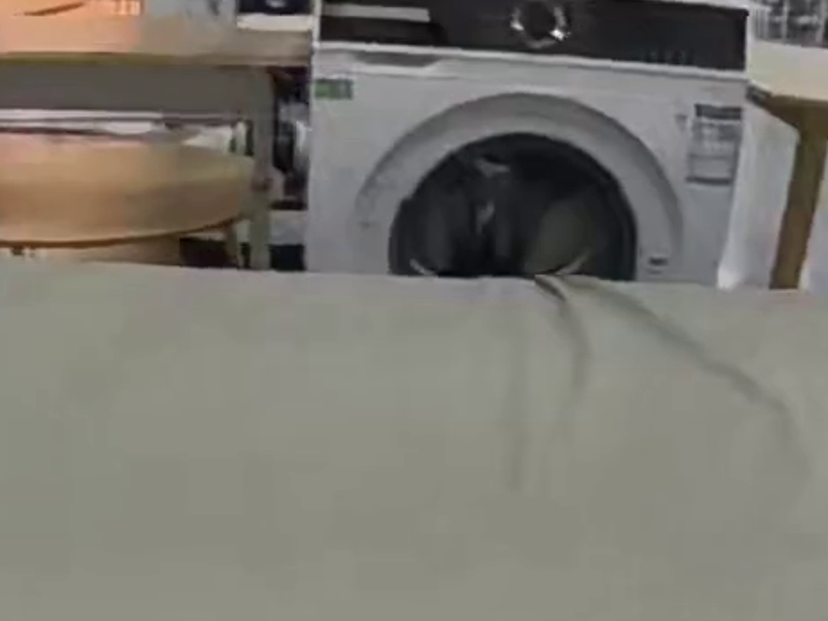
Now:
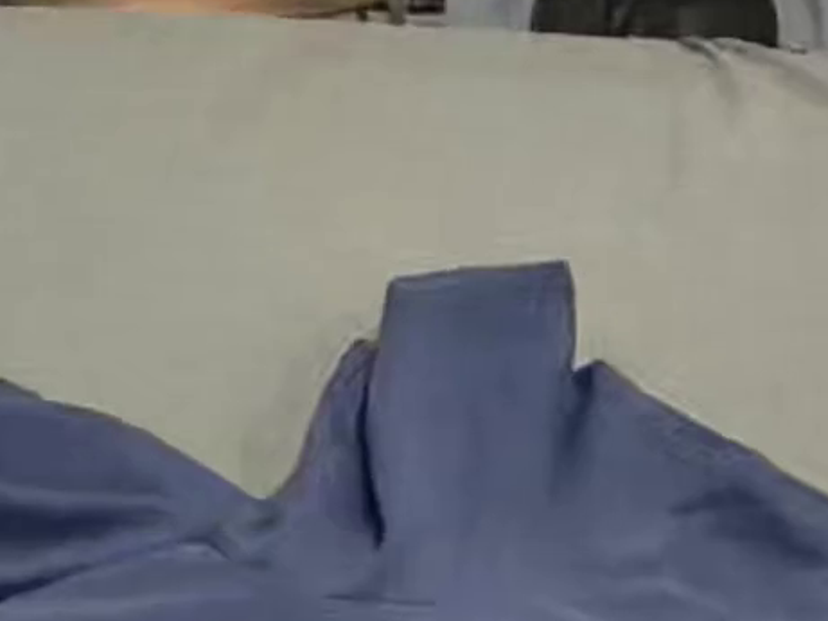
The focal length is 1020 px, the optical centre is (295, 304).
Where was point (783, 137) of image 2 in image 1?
[635, 395]
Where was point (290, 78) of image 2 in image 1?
[131, 352]
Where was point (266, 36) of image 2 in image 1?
[125, 290]
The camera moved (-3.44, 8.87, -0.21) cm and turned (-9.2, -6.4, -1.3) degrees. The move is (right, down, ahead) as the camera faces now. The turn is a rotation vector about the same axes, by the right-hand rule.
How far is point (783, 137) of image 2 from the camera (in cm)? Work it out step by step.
Same point in image 1: (635, 395)
Lens distortion: too large to triangulate
Depth ≈ 68.6 cm
